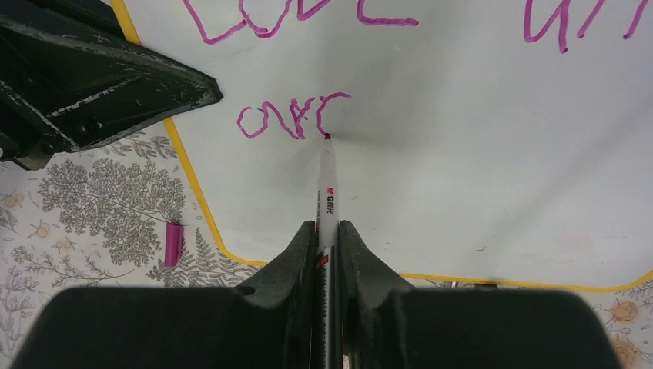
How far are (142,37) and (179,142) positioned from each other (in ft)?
0.21

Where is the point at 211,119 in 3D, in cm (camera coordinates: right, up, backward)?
(-6.6, 3.8, -18.5)

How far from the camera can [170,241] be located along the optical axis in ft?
1.05

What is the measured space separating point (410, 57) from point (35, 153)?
0.19 meters

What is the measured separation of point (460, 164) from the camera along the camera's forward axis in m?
0.19

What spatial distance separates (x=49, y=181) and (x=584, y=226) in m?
0.48

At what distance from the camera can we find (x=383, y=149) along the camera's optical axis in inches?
7.47

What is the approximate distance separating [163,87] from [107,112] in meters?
0.04

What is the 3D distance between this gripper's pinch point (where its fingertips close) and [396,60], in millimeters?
83

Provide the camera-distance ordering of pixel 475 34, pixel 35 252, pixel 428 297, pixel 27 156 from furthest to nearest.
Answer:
pixel 35 252, pixel 27 156, pixel 475 34, pixel 428 297

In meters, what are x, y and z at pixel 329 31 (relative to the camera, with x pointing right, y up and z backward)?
(0.000, 0.068, -0.144)

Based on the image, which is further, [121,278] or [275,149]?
[121,278]

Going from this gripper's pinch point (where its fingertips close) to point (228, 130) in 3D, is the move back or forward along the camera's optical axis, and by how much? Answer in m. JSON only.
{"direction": "forward", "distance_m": 0.040}

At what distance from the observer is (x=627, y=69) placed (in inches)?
5.70

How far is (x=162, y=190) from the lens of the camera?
0.33 meters

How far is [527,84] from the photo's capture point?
0.15m

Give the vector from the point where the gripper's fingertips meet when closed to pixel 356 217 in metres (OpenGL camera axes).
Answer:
(0.020, -0.003, -0.088)

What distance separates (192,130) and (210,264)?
17.4 cm

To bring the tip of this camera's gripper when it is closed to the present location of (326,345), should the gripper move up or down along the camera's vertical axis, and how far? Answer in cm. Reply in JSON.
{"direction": "down", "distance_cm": 2.6}

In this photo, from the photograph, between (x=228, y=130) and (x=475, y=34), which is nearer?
(x=475, y=34)

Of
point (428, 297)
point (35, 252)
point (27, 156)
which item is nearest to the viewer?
point (428, 297)

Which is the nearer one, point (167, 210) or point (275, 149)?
point (275, 149)

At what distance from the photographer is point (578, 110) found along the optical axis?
161 mm

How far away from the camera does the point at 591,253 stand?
0.25 meters

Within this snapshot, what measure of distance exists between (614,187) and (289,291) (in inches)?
8.62

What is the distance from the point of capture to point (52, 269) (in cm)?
33.3

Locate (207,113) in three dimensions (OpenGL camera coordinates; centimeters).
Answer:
(-6.7, 4.1, -18.2)
